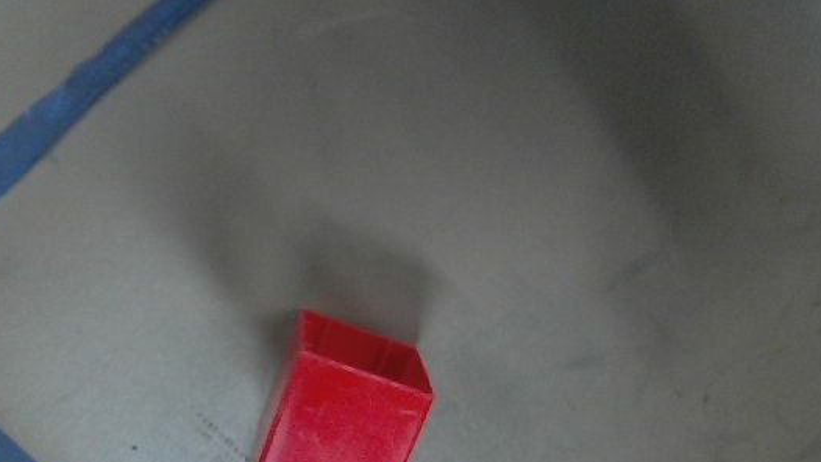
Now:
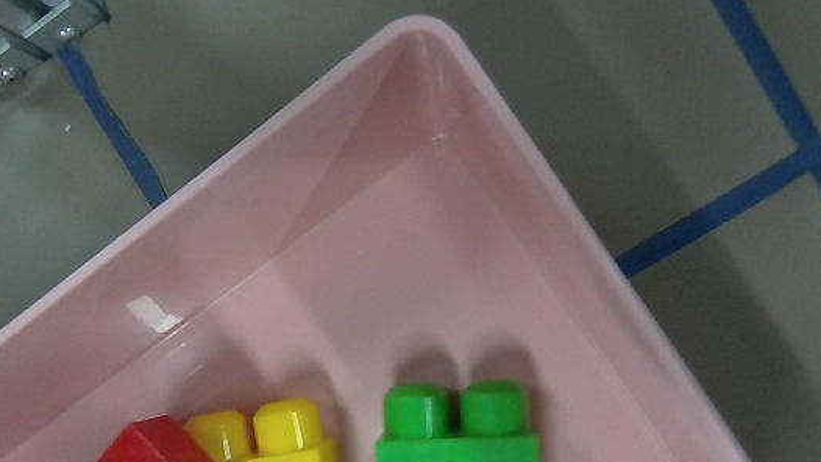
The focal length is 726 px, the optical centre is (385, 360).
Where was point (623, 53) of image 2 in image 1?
out of view
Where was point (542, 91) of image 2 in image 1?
out of view
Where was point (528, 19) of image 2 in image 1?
out of view
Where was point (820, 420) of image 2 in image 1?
out of view
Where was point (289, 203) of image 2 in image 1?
out of view
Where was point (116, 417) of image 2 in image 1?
out of view
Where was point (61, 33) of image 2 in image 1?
out of view
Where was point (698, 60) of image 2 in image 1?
out of view
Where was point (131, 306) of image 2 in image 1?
out of view
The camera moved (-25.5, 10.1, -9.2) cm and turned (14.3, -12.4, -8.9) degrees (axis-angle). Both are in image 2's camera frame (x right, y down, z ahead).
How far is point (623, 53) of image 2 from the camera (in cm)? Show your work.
Same point in image 1: out of view, so can't triangulate
Depth by eye ≈ 28.8 cm
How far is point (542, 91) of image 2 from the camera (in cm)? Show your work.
Same point in image 1: out of view, so can't triangulate
Depth by eye ≈ 29.3 cm
